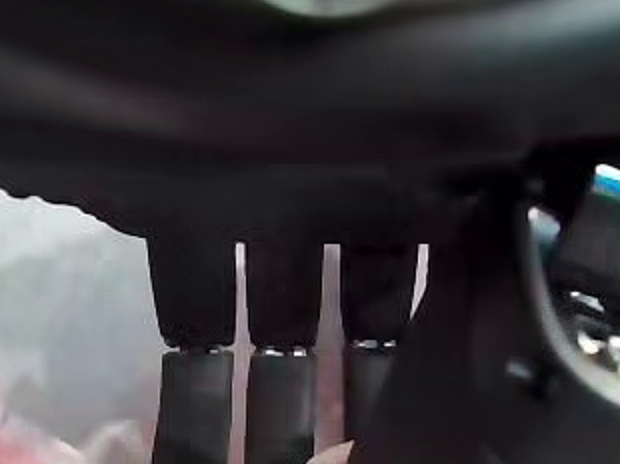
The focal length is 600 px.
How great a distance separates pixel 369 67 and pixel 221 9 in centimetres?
1.2

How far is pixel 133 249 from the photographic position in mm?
220

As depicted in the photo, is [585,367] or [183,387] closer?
[585,367]

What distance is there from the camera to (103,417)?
23.8 centimetres

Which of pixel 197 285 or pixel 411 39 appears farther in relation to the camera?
pixel 197 285

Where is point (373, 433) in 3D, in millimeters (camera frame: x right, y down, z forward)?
(8, 25, 71)

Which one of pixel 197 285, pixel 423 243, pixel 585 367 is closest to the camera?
pixel 585 367

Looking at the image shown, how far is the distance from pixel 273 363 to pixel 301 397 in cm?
1.1

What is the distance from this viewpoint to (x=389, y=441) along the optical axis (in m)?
0.07

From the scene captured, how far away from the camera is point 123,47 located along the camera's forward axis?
53mm

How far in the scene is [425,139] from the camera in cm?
5.4

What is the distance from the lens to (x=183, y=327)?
0.460ft

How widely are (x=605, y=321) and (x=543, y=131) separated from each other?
1.7 centimetres

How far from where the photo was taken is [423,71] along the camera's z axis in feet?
0.16

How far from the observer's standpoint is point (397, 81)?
0.05 m

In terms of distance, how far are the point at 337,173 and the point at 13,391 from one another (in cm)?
24.8

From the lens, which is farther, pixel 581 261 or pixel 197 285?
pixel 197 285

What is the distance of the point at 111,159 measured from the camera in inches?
2.44

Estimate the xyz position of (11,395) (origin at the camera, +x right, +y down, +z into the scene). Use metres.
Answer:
(-0.127, 0.070, 0.258)

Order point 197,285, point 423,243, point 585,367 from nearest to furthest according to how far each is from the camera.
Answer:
point 585,367, point 423,243, point 197,285

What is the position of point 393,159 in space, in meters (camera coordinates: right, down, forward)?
(0.008, -0.006, 0.056)
